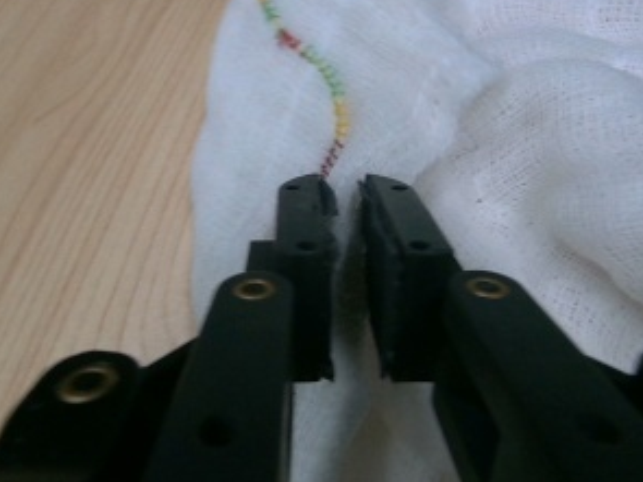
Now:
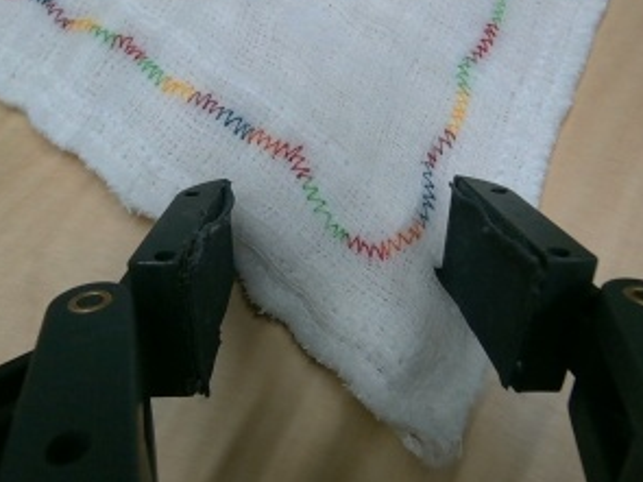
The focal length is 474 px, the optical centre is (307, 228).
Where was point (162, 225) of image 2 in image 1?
on the gripper
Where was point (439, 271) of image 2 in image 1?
moved
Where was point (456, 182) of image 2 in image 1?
on the gripper
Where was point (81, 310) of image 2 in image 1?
on the gripper
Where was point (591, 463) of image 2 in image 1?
on the gripper
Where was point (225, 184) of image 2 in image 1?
on the gripper
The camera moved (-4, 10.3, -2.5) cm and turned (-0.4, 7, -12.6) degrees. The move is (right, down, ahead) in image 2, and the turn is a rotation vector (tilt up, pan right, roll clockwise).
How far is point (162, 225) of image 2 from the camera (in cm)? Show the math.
In image 1: it moves with the camera, so can't triangulate
Depth ≈ 7.9 cm
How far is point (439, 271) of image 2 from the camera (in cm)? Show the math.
In image 1: it moved, so can't triangulate
Depth ≈ 10.1 cm
